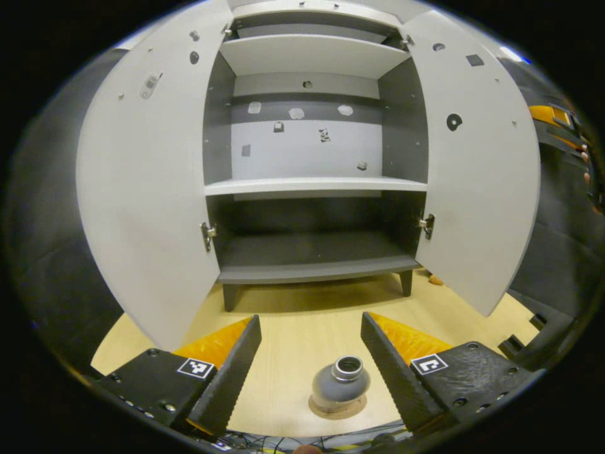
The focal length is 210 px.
| the point at (x=161, y=303) depth | 182 mm |
| farther one between the point at (x=287, y=163) and the point at (x=431, y=113) | The point at (x=287, y=163) |
| farther of the point at (x=161, y=219) and the point at (x=403, y=258) | The point at (x=403, y=258) |
| the point at (x=279, y=297) camera depth | 471 mm |
| 3D dist the point at (x=279, y=297) to the point at (x=161, y=219) | 359 mm |
| camera range to the point at (x=392, y=163) | 525 mm |
